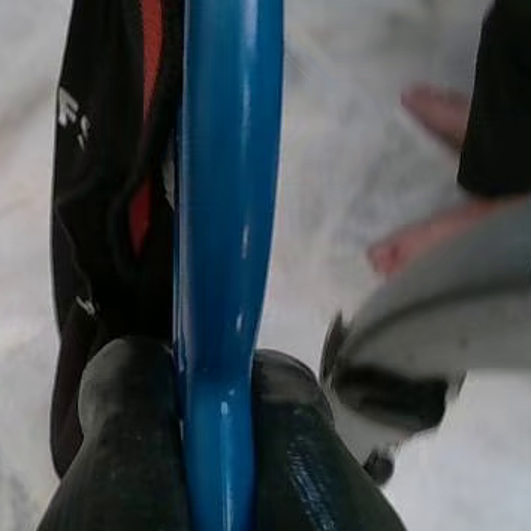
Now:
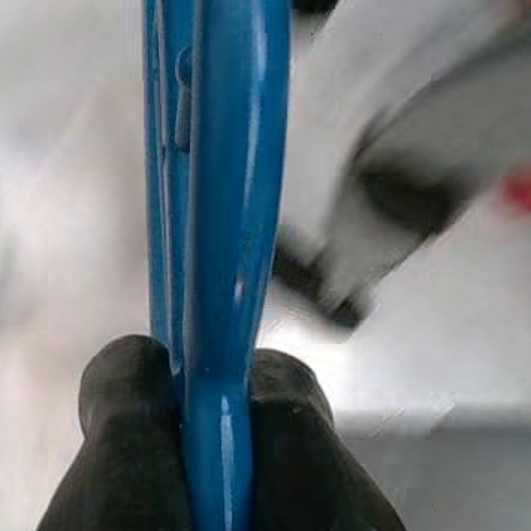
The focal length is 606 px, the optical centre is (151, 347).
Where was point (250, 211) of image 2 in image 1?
on the gripper
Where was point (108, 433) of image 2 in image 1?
on the gripper
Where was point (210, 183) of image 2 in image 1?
on the gripper
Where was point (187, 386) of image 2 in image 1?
on the gripper
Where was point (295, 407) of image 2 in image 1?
on the gripper
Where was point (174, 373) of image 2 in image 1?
on the gripper
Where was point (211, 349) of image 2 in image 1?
on the gripper
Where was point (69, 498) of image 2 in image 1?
on the gripper
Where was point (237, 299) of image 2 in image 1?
on the gripper
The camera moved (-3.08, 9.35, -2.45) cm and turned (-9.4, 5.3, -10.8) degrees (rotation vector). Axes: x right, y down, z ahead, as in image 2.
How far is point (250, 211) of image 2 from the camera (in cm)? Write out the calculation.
Same point in image 1: it moves with the camera, so can't triangulate
Depth ≈ 6.0 cm
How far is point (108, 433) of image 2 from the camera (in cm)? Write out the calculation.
Same point in image 1: it moves with the camera, so can't triangulate
Depth ≈ 7.2 cm
